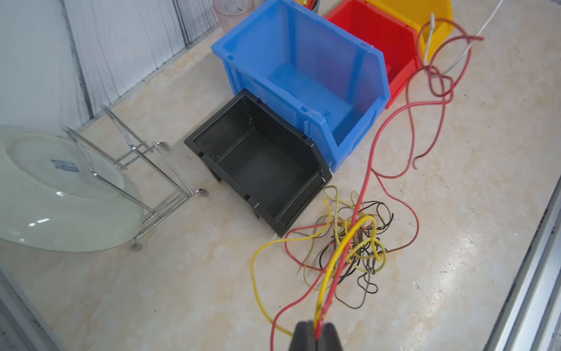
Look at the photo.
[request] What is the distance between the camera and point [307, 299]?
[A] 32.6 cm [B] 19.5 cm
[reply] A
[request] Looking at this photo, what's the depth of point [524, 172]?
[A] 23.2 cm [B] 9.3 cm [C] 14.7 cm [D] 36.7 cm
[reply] D
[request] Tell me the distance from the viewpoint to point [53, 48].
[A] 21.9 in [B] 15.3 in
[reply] B
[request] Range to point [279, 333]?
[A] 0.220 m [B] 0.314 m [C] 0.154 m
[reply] B
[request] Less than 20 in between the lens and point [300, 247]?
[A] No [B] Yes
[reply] B
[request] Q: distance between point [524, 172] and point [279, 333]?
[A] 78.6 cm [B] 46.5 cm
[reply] B
